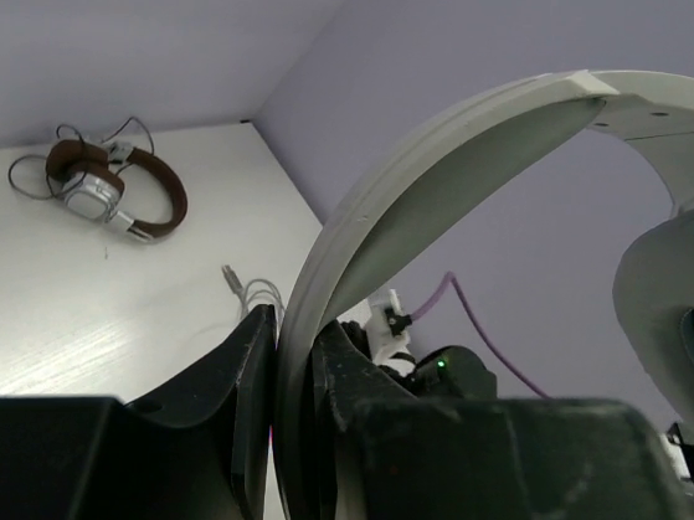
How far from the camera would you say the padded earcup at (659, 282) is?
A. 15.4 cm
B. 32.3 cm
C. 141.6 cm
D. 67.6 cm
A.

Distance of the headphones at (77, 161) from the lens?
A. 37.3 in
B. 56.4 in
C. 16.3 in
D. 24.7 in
D.

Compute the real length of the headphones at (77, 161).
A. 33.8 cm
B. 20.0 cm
B.

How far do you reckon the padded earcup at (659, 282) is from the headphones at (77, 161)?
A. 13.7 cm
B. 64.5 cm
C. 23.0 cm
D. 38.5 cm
B.

